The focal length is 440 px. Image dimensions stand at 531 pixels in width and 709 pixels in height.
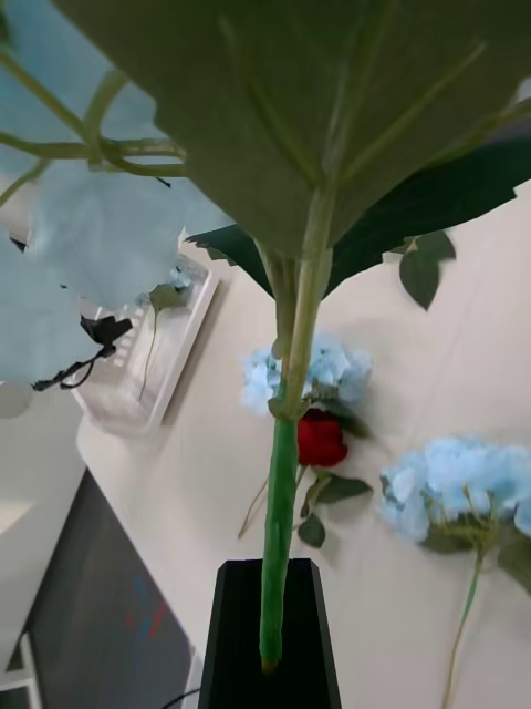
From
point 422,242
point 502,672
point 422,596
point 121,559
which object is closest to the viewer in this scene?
point 502,672

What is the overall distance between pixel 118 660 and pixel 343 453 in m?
2.109

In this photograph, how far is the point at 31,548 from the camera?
8.745ft

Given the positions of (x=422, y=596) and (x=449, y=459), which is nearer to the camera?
(x=449, y=459)

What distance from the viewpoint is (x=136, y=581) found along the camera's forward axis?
204.0 cm

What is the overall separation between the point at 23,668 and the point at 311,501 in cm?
321.8

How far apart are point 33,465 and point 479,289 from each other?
2.677 m

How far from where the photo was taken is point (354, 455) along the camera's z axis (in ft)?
1.679

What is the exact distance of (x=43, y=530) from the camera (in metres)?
2.677

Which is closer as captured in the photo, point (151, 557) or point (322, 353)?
point (322, 353)

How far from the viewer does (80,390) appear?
0.912m

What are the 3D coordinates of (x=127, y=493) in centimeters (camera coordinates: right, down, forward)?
(-26.9, 28.0, 88.3)

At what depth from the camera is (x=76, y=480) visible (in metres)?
2.711

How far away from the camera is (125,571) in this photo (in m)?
2.134

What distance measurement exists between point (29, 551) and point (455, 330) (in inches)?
118.25

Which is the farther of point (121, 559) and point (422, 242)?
point (121, 559)

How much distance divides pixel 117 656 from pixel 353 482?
210.4cm

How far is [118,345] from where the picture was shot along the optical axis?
99.0cm

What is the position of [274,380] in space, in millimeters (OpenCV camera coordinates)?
(17, 28, 494)

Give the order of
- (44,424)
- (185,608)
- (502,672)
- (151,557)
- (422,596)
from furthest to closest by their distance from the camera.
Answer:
(44,424) → (151,557) → (185,608) → (422,596) → (502,672)

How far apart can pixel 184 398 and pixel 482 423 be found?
1.757 feet

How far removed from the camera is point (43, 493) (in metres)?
2.605

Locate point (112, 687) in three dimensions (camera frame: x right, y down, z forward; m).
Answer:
(-0.679, 1.523, 1.976)
